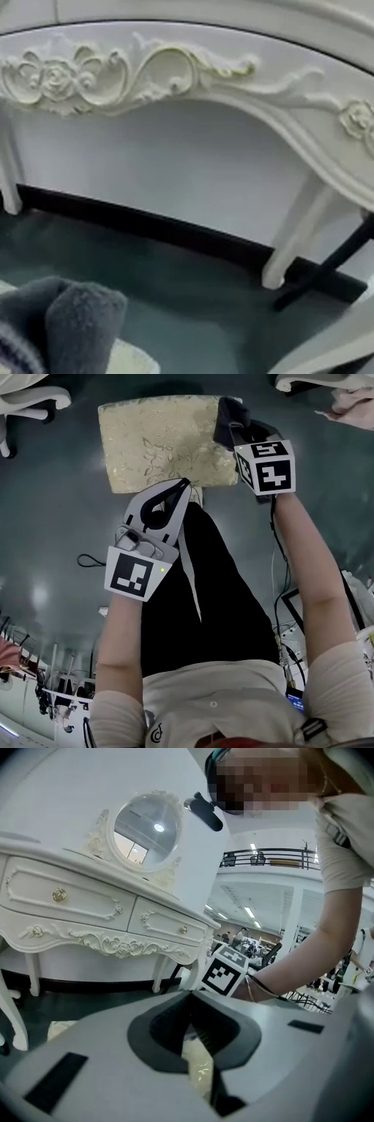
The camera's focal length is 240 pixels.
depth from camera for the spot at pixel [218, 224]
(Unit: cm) 78.9 cm.
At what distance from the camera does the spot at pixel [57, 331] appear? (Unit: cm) 6.9 cm.
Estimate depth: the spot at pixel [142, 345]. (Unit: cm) 53.4 cm.
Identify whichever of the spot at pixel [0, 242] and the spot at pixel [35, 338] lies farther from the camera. The spot at pixel [0, 242].
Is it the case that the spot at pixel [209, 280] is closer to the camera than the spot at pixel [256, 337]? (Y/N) N.
